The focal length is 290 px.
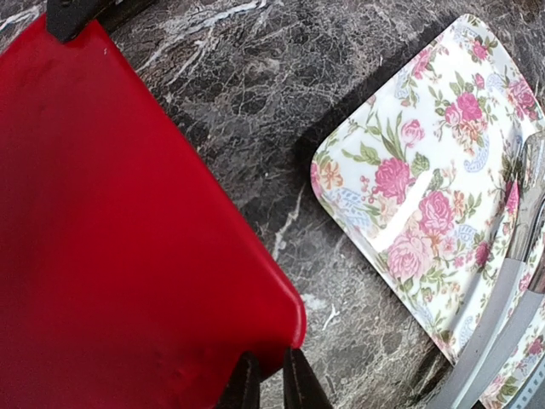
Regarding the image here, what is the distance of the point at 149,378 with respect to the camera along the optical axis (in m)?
0.092

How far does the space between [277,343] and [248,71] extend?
142mm

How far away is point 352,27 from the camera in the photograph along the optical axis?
0.164 m

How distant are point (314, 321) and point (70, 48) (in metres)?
0.186

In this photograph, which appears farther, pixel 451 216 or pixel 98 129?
pixel 451 216

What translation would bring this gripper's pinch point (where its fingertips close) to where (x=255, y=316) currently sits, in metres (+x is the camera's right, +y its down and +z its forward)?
(-0.006, -0.017, 0.001)

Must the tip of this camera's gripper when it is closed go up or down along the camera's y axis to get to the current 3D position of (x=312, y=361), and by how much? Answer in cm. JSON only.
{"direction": "down", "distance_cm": 4.3}

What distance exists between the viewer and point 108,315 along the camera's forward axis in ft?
0.302

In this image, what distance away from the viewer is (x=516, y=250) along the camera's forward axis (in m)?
0.151

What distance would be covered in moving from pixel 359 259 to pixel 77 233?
0.477 feet

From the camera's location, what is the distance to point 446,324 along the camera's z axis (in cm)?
16.7

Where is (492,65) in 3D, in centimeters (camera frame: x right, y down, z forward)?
(19.1, -11.7, 17.3)

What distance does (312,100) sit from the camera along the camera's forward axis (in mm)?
161

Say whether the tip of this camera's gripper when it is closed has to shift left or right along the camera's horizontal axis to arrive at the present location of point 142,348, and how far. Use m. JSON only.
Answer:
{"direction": "left", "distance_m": 0.047}

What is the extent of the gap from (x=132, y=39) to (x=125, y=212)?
0.127m

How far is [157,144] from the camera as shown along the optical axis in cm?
9.2

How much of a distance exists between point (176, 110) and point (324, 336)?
158 millimetres

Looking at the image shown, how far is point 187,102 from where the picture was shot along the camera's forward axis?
6.10 inches

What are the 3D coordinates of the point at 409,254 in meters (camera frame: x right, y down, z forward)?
(0.089, 0.030, 0.164)

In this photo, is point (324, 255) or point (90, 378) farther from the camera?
point (324, 255)

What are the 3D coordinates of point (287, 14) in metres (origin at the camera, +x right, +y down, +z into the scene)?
(0.014, -0.123, 0.160)

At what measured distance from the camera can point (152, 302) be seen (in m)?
0.093

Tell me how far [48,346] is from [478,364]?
0.238 m

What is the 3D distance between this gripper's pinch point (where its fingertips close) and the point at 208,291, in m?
0.033
